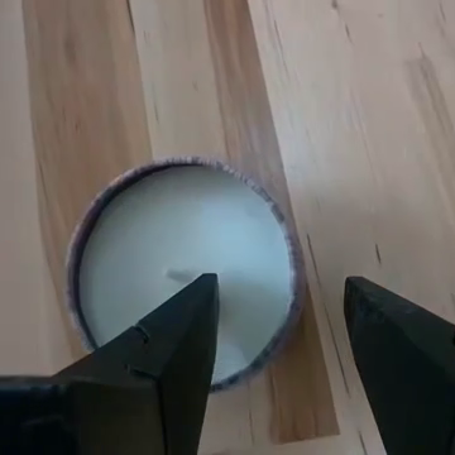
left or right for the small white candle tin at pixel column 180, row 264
Left, as far as I can tell.
